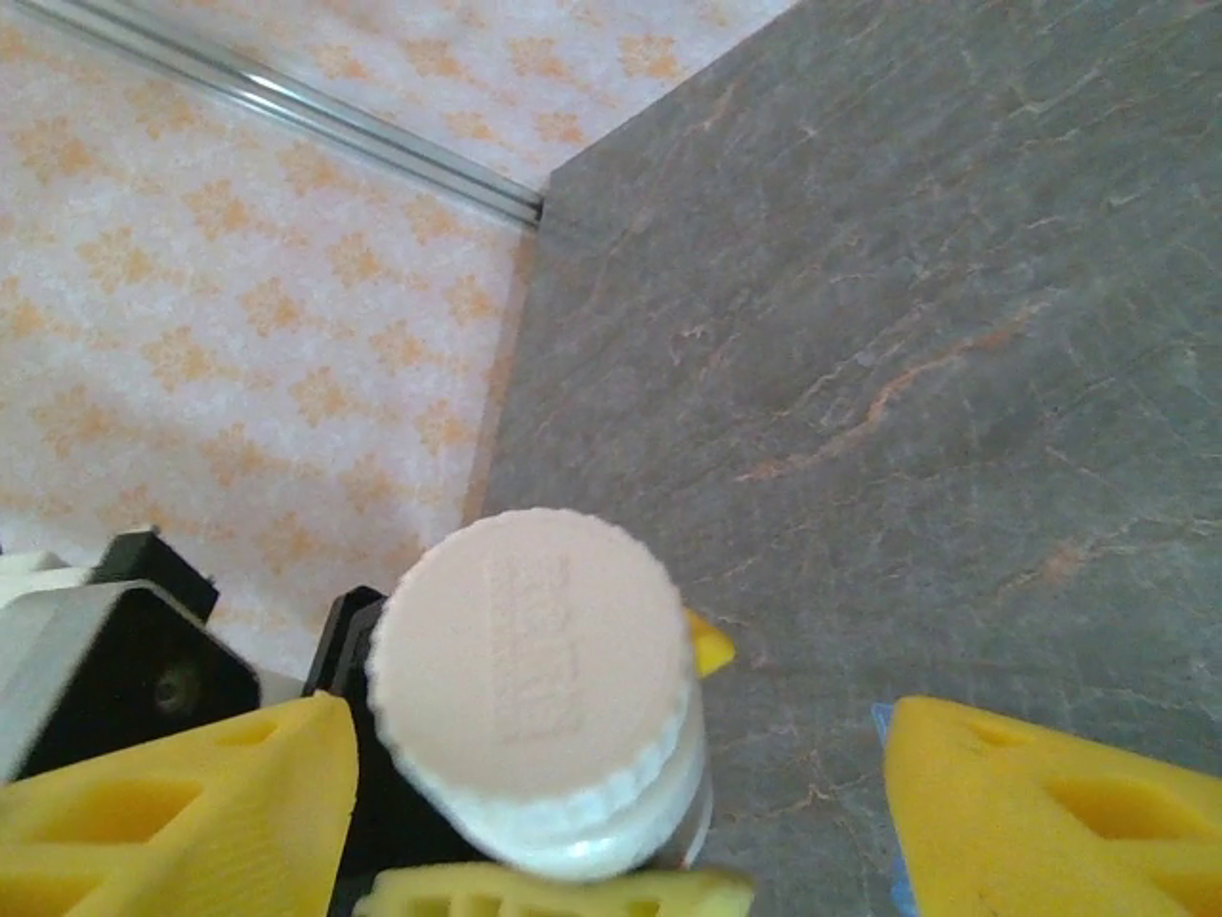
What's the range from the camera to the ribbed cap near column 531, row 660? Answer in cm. 9.4 cm
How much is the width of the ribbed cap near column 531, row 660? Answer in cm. 4.0 cm
